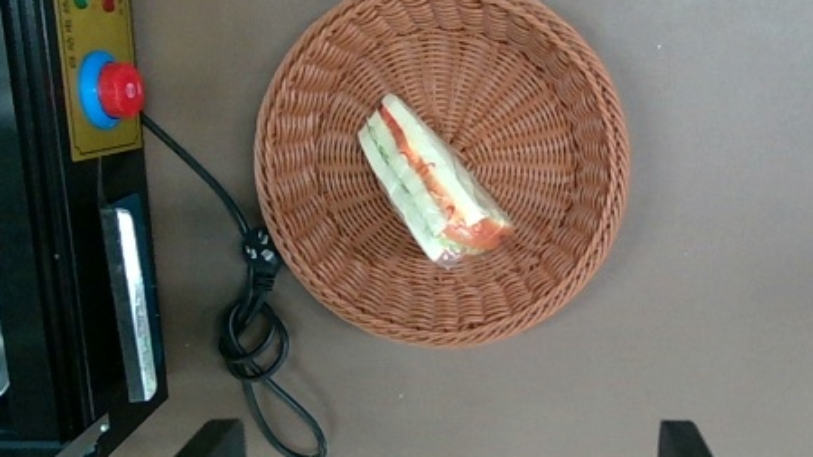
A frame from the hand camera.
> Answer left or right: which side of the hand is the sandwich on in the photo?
Left.
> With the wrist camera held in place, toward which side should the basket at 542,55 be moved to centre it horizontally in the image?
Left.
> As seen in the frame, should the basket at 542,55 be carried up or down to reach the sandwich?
Down.
